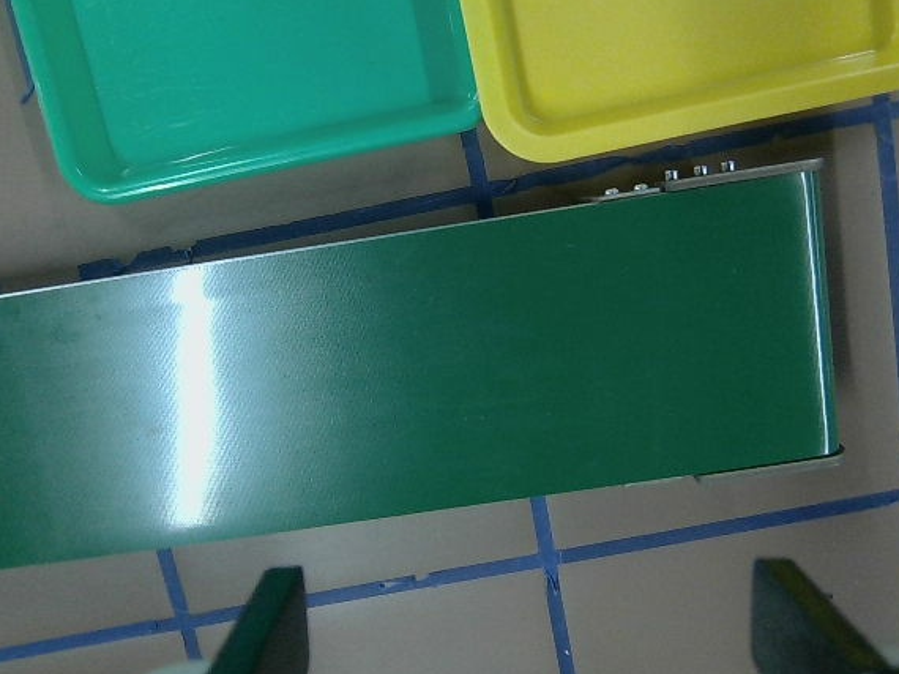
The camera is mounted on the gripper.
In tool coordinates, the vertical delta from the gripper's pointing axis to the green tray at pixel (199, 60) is 17.4cm up.
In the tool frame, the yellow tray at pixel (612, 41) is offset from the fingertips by 6.9cm right, 18.3cm up and 28.2cm forward.
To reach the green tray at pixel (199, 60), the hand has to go left.
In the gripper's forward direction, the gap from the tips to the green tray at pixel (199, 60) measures 28.3cm.
